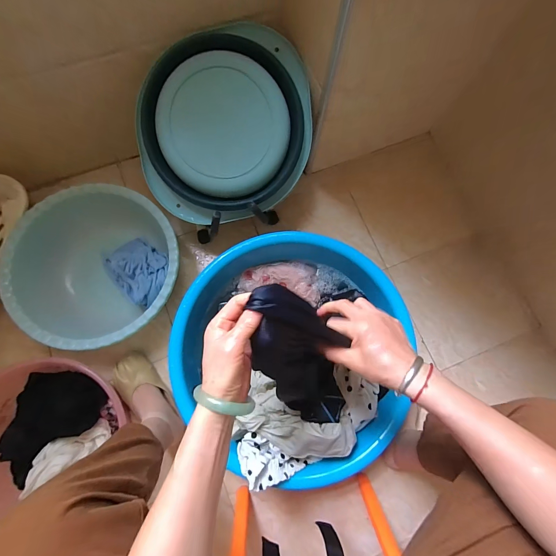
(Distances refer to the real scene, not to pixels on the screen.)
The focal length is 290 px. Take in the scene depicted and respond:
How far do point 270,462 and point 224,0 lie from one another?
91.9 centimetres

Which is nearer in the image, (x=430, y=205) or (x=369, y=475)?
(x=369, y=475)

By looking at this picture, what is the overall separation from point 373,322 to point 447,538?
0.270m

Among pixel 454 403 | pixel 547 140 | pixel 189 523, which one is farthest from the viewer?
pixel 547 140

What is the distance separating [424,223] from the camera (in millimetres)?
839

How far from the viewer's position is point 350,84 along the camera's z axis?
595mm

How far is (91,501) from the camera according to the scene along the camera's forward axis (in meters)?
0.302

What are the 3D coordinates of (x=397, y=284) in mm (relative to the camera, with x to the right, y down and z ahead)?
(324, 16, 783)

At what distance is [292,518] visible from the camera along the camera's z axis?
676 mm

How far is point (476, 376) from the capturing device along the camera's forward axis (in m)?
0.730

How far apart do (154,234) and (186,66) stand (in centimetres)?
40.0

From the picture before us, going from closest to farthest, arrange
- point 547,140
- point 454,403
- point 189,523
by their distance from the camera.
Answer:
point 189,523 → point 454,403 → point 547,140

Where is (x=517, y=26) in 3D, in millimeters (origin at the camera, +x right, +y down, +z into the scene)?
(458, -481, 554)

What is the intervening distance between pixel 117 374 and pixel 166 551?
0.516 metres

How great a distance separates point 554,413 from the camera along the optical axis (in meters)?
0.328

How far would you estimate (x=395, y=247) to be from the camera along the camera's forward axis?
825mm

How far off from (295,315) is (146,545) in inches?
9.67

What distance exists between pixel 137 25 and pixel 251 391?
2.601 ft

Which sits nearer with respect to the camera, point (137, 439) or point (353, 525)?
point (137, 439)

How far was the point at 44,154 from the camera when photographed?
0.763 meters

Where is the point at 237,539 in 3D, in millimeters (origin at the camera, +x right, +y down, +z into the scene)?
(-78, 510, 565)

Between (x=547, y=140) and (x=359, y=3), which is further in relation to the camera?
(x=547, y=140)

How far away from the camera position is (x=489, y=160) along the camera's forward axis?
0.728m
